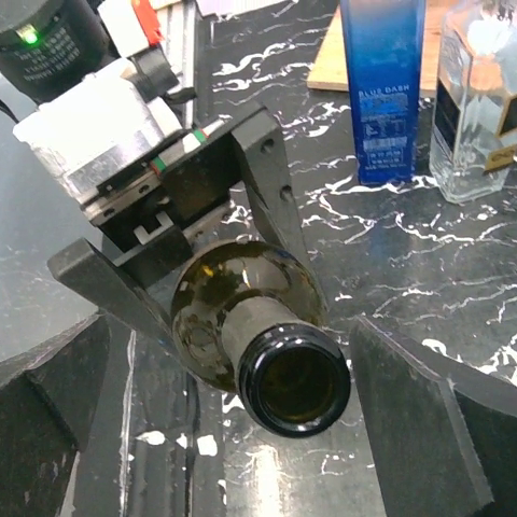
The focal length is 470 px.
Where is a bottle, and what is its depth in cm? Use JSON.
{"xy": [252, 344], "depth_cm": 12.2}
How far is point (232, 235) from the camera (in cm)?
54.8
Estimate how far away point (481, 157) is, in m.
0.426
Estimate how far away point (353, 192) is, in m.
0.530
